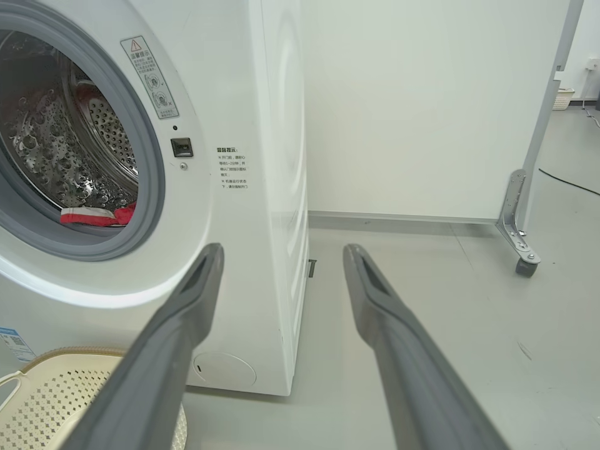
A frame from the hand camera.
- camera-to-drum at (50, 137) distance (mm): 564
- viewer distance to the castor at (525, 267) (mm): 804
- depth of pixel (320, 272) (mm): 831
- pixel (10, 90) range from camera (mm): 422
